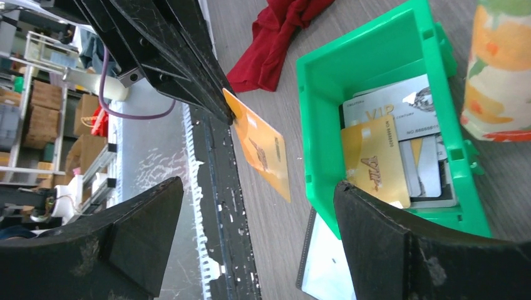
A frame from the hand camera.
the gold card at x=371, y=150 distance (gripper tips) (cm): 15
measured fingertip distance to the whitish VIP card at x=402, y=100 (cm): 17
